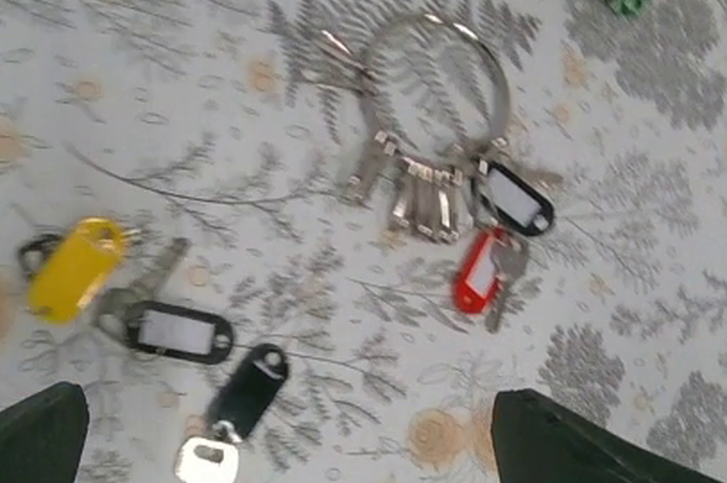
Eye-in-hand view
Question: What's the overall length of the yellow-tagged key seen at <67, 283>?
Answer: 1.9 inches

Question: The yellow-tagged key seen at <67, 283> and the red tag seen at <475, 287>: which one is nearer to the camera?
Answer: the yellow-tagged key

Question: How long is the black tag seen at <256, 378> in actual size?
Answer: 1.6 inches

